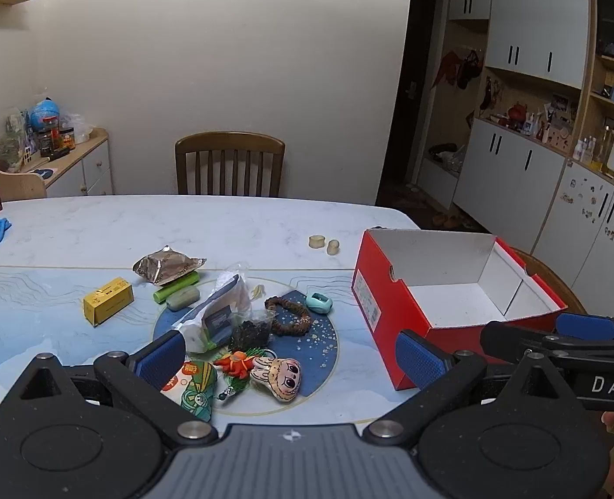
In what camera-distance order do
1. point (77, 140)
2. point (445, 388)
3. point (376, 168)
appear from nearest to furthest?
point (445, 388) → point (77, 140) → point (376, 168)

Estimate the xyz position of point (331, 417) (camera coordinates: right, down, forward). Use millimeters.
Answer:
(28, 185, 326)

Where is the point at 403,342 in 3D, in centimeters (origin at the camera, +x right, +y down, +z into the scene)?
(4.0, 3.8, 12.8)

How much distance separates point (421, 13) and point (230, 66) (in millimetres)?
2534

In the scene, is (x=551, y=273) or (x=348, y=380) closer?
(x=348, y=380)

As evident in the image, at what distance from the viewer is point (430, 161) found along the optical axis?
9.878 feet

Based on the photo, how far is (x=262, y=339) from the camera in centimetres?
39.3

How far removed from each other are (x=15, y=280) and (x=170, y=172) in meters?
1.028

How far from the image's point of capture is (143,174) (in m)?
1.314

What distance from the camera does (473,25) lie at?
7.267 ft

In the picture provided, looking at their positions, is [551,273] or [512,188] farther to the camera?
[512,188]

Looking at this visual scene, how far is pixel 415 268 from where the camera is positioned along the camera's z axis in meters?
0.539

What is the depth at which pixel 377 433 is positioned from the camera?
0.190 feet

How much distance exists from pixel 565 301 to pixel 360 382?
21.51 inches

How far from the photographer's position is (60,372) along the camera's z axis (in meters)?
0.070

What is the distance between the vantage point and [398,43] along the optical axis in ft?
4.071

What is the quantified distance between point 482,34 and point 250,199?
10.116 ft

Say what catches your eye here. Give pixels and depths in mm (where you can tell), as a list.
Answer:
- table (88, 230): 575 mm
- yellow carton (108, 300): 384 mm
- bead bracelet (291, 316)
- doll keychain (279, 376): 335 mm
